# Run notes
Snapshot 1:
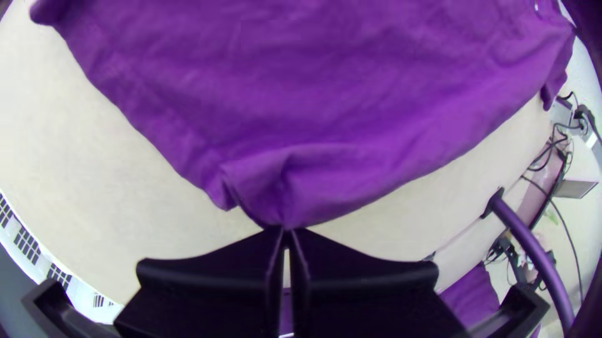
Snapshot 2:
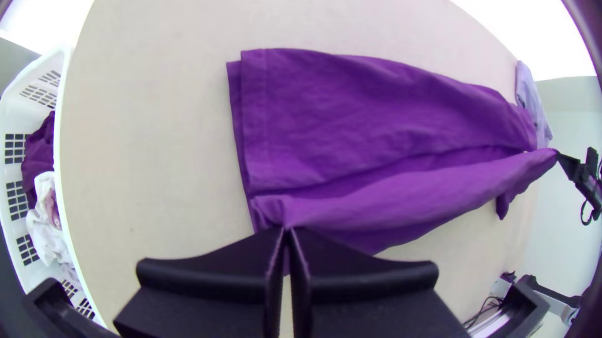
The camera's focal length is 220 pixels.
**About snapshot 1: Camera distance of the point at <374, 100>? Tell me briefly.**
Somewhere near 4.3 inches.

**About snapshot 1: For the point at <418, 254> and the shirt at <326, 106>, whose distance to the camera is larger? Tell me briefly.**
My answer is the point at <418, 254>.

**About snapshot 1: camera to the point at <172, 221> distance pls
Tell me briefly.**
5.4 inches from the camera.

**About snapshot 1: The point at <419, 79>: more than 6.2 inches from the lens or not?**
no

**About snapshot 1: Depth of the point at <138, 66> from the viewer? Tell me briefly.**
That's 3.1 inches.

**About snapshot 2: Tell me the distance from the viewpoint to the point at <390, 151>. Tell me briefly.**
Somewhere near 8.1 inches.

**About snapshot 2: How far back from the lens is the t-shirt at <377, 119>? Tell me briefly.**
It's about 8.0 inches away.

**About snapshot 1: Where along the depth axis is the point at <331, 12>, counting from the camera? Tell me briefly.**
Approximately 3.1 inches.

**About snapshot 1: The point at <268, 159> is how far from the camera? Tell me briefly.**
Approximately 4.5 inches.

